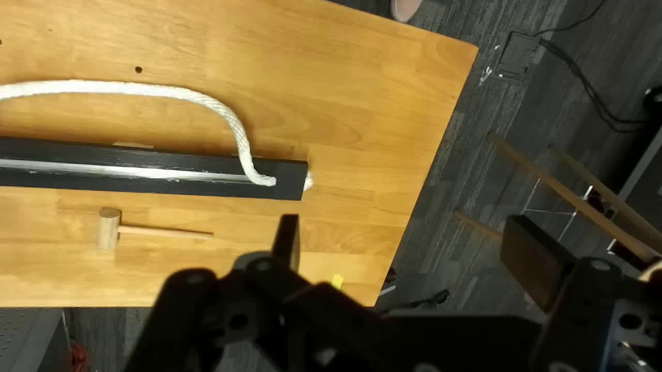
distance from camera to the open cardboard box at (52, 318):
Open cardboard box not visible
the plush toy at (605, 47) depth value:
Not in this picture
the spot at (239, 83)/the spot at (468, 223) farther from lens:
The spot at (468, 223)
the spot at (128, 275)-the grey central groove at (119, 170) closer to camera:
The grey central groove at (119, 170)
